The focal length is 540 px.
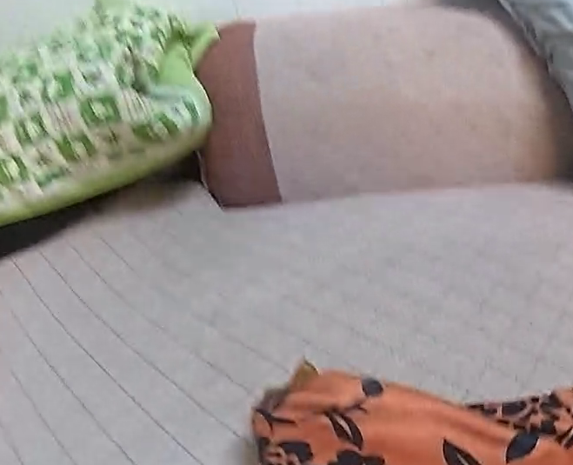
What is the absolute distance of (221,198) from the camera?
73.1 cm

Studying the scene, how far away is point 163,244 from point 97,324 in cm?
14.8

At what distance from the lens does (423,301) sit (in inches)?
17.97

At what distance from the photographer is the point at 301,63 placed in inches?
27.33

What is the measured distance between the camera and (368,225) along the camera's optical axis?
23.46 inches

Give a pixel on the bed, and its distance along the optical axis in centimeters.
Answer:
(88,379), 42.4 centimeters

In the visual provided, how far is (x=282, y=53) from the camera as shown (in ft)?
2.327

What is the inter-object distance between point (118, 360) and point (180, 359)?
5.8 cm

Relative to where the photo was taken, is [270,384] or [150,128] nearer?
[270,384]

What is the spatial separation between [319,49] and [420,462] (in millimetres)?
588

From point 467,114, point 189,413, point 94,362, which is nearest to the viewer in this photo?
point 189,413

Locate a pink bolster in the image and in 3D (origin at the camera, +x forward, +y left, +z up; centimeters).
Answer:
(392, 101), at (67.1, -13.5, 17.4)

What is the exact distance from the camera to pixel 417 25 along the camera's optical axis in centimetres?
71.4

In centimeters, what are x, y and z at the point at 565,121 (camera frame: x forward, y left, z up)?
(64.9, -37.3, 17.0)

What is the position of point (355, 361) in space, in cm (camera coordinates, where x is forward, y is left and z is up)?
(40.2, -5.3, -9.8)

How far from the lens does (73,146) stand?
1.884ft

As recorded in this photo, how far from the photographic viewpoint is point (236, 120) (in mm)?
691

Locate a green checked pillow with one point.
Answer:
(53, 136)

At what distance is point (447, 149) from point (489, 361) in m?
0.365

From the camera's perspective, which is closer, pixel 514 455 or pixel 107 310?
pixel 514 455
